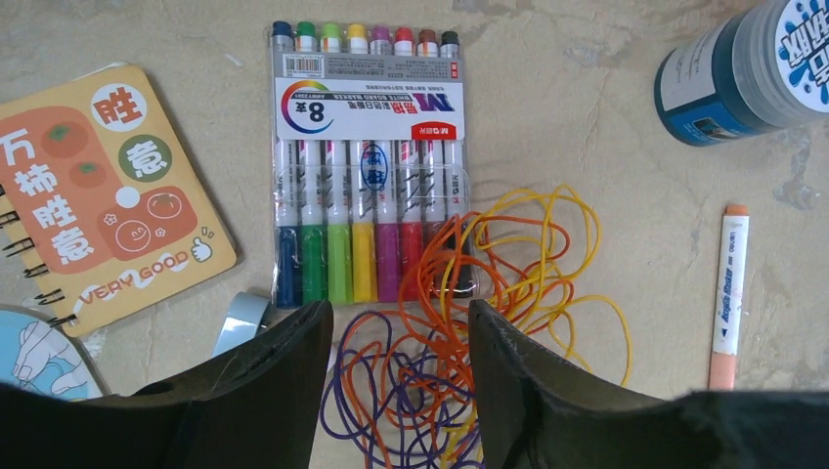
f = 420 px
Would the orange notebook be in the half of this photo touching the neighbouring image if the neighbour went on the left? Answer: yes
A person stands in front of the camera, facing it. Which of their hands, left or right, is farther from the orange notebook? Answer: left
